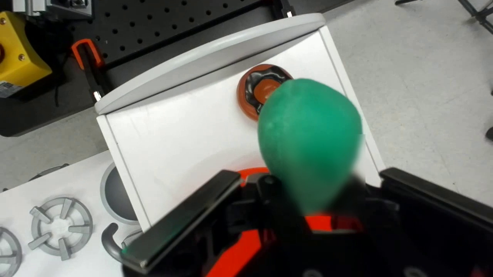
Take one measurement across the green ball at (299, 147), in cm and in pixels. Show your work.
Real size ≈ 5.0 cm
Edge pixels: (270, 171), (354, 105)
Size in pixels = sqrt((354 - 270)^2 + (171 - 105)^2) = 107 px
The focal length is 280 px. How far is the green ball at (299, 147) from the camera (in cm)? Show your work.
Distance from the camera = focal length * real size / size in pixels = 280 * 5.0 / 107 = 13.1 cm
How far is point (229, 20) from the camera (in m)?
0.40
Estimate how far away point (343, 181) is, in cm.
12.4
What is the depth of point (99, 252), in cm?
65.9
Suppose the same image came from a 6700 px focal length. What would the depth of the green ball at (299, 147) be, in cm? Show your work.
Distance from the camera = focal length * real size / size in pixels = 6700 * 5.0 / 107 = 313.1 cm
